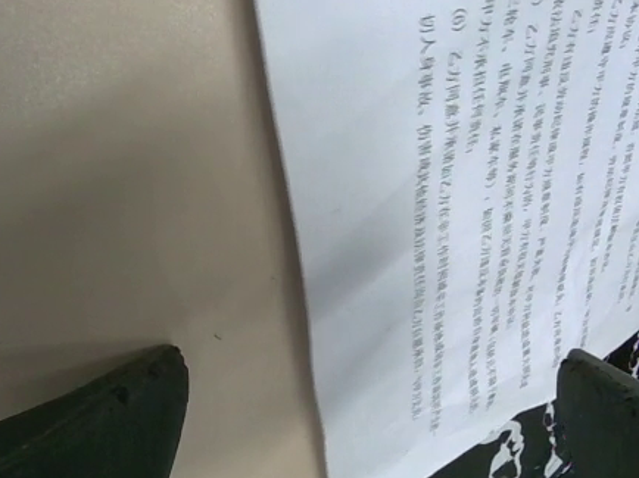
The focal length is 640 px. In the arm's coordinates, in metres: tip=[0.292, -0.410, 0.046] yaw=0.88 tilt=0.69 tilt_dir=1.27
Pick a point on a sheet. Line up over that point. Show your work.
Sheet: pixel (548, 81)
Spot straight below the gripper: (310, 302)
Offset right in the image ≈ 0.081 m
Offset up in the image ≈ 0.042 m
Image right, in the arm's axes = (cos(yaw), sin(yaw)) = (cos(0.88), sin(0.88)) = (0.637, 0.771)
Image up, in the arm's axes = (-sin(yaw), cos(yaw)) = (-0.771, 0.637)
Move = offset right × image right + offset up × image up = 0.081 × (0.637, 0.771) + 0.042 × (-0.771, 0.637) = (0.019, 0.089) m
Goal = tip + move = (0.292, -0.410) + (0.019, 0.089) = (0.311, -0.321) m
Length of the move = √(0.019² + 0.089²) = 0.091 m
Lined up before the move (within 0.02 m)? 0.091 ≥ 0.02, so no
